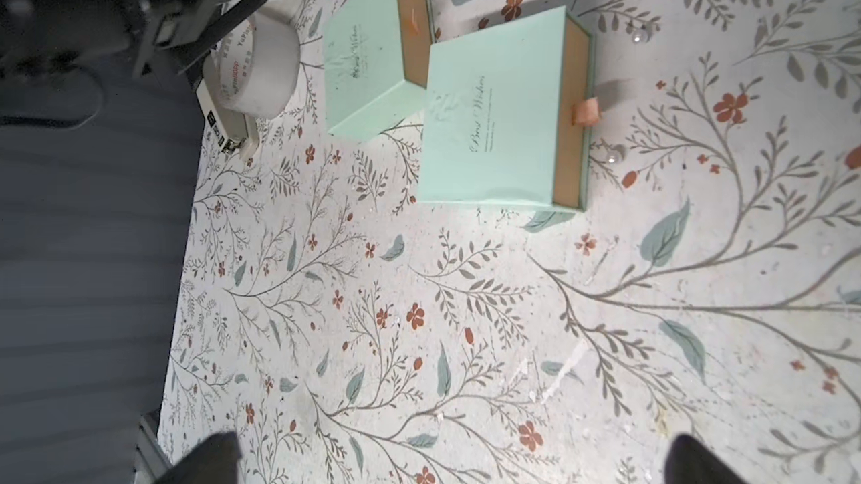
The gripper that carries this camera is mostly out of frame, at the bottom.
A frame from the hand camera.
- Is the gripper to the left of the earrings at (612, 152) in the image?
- Yep.
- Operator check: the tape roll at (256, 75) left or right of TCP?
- Left.
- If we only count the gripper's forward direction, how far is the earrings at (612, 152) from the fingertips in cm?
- 15.0 cm.
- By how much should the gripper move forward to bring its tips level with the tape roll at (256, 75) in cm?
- 37.2 cm.
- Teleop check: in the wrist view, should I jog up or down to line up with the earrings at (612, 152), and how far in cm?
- 0.9 cm up.
